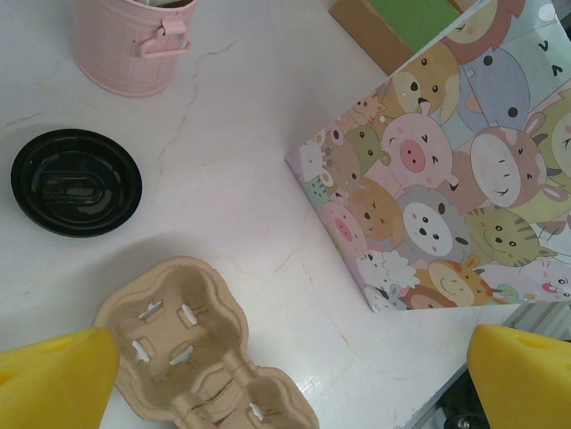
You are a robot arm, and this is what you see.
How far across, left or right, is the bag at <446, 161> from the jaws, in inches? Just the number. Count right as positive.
4.6
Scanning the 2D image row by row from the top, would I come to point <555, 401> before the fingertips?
no
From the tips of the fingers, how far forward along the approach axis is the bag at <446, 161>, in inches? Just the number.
7.1
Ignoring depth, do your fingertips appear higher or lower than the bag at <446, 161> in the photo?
lower
